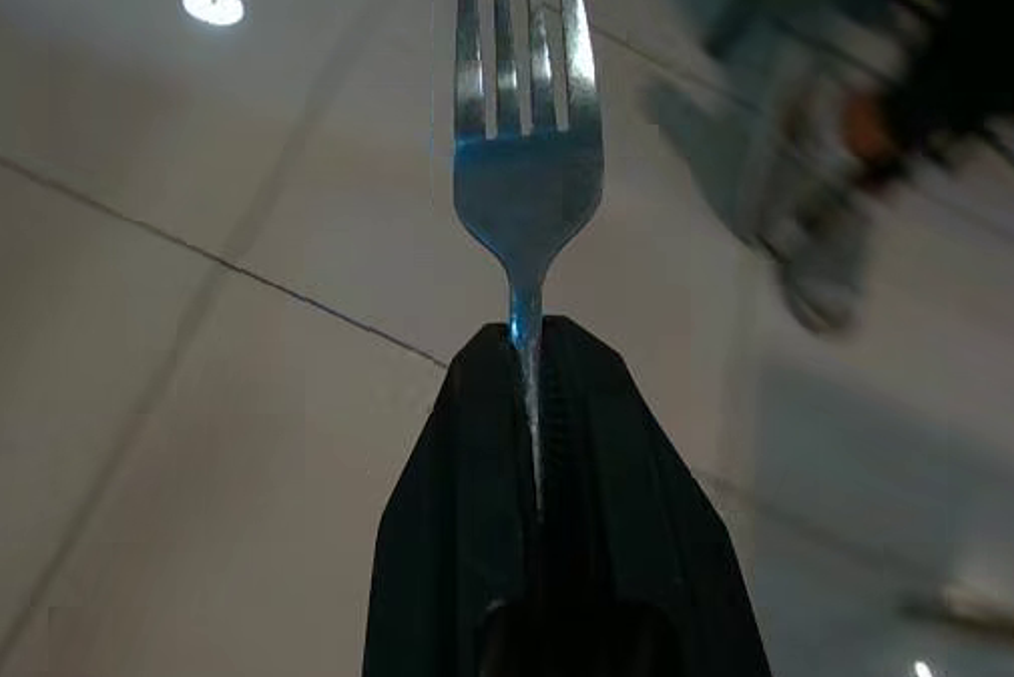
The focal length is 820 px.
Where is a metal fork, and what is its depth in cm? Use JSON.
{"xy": [525, 183], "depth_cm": 12.1}
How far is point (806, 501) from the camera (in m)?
0.87
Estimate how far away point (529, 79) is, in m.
0.14
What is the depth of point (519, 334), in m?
0.10
